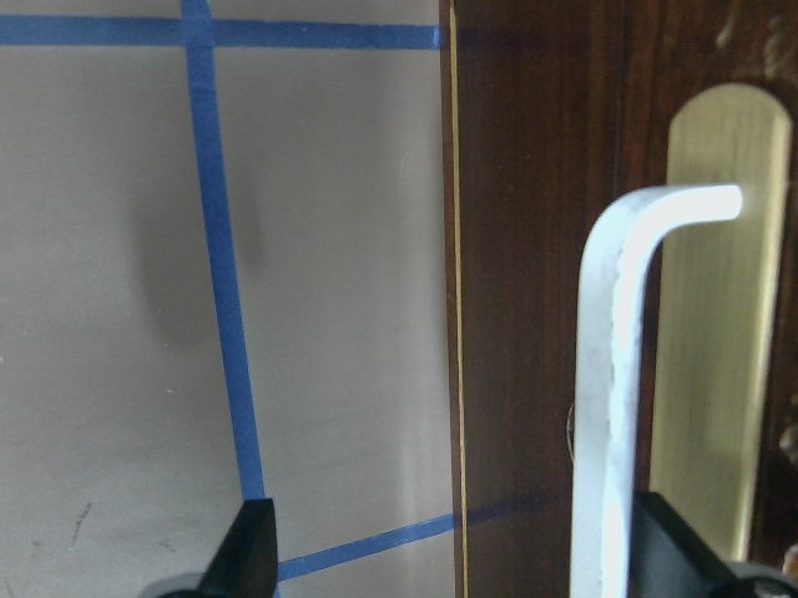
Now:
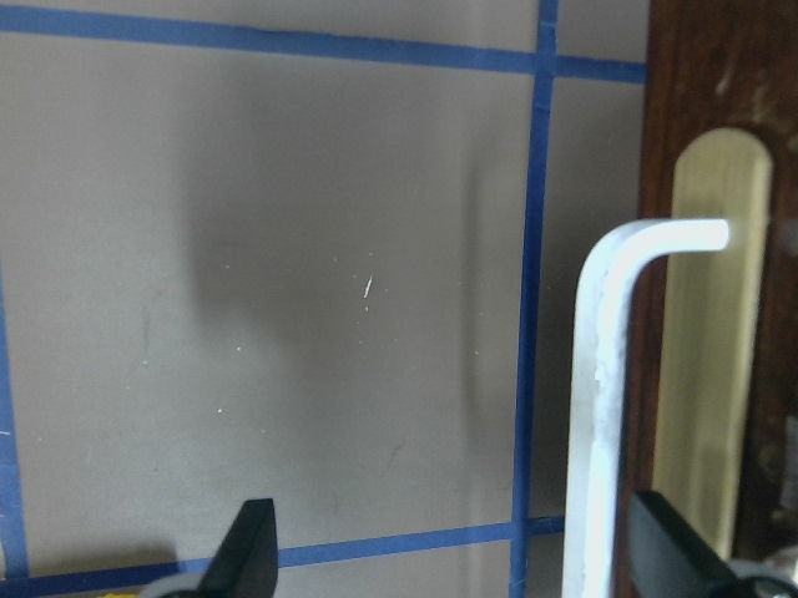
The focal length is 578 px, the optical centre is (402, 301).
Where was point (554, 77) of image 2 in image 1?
[212, 48]
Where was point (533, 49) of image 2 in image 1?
[177, 14]
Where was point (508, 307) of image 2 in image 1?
[202, 332]
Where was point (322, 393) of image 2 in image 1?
out of view
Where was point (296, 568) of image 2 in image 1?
out of view
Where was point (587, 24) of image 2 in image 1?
out of view
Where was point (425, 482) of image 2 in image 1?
[130, 547]
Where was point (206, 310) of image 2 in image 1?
out of view
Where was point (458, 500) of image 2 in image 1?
[178, 559]
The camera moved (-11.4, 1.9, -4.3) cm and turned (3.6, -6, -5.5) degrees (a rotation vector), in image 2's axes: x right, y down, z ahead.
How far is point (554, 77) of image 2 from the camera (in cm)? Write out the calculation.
Match in image 1: (212, 48)
Lens distortion: small
Without the rotation = (212, 48) rotated by (-3.6, 6, 5.5) degrees = (303, 83)
Disparity in x = 303 - 554 = -251 px
Pixels from centre = 303 - 402 = -99 px
Depth = (focal length × move right - pixels from centre × move ahead) / disparity = (578 × (-11.4) - (-99) × (-4.3)) / (-251) = (-6589.2 - 425.7) / (-251) = -7014.9 / (-251) = 27.9 cm
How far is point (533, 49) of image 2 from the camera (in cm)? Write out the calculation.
Match in image 1: (177, 14)
Lens distortion: small
Without the rotation = (177, 14) rotated by (-3.6, 6, 5.5) degrees = (274, 50)
Disparity in x = 274 - 533 = -259 px
Pixels from centre = 274 - 402 = -128 px
Depth = (focal length × move right - pixels from centre × move ahead) / disparity = (578 × (-11.4) - (-128) × (-4.3)) / (-259) = (-6589.2 - 550.4) / (-259) = -7139.6 / (-259) = 27.6 cm
